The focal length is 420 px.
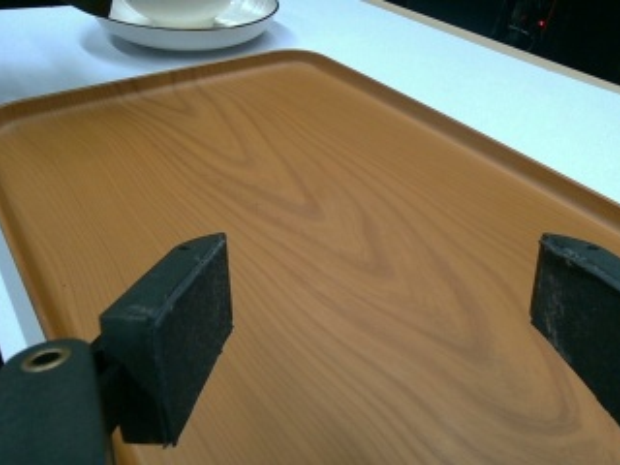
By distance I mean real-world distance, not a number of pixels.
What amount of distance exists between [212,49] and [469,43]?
279 millimetres

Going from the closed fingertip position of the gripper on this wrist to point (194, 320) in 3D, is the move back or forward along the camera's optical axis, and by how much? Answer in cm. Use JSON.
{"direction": "back", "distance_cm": 3.4}

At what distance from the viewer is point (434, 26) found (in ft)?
1.661

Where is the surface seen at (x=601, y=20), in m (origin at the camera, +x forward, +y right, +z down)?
(1.359, 1.005, -0.733)

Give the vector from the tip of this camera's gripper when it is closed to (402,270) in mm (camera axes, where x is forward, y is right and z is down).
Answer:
(87, 26, 12)

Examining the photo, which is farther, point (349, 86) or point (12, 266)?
point (349, 86)

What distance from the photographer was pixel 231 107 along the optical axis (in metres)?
0.320

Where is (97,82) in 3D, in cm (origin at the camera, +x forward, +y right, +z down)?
(34.9, -16.8, -12.0)

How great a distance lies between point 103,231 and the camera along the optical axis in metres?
0.215

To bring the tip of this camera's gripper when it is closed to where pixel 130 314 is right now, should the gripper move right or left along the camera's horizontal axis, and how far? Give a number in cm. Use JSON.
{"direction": "left", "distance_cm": 4.5}

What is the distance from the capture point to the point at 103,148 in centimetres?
27.3

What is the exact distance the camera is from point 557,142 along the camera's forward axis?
0.301 meters

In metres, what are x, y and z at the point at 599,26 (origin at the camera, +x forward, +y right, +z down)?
(1.369, 1.005, -0.718)

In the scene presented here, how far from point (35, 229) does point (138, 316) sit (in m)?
0.185

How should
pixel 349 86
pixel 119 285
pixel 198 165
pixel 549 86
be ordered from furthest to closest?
pixel 549 86 → pixel 349 86 → pixel 198 165 → pixel 119 285

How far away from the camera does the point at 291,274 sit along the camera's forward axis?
0.196 metres

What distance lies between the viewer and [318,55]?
0.374 meters

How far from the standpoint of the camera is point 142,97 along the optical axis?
327mm

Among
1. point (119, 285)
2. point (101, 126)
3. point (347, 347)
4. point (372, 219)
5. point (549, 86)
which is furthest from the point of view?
point (549, 86)

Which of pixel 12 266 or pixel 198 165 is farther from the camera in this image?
pixel 198 165

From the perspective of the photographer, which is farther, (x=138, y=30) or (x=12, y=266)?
(x=138, y=30)

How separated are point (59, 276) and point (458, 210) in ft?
0.658

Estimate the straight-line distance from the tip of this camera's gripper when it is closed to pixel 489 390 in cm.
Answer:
8.3

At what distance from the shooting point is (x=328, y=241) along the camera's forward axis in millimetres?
213

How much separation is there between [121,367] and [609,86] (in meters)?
0.480

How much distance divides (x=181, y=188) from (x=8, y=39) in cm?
30.4

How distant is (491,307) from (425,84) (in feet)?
0.834
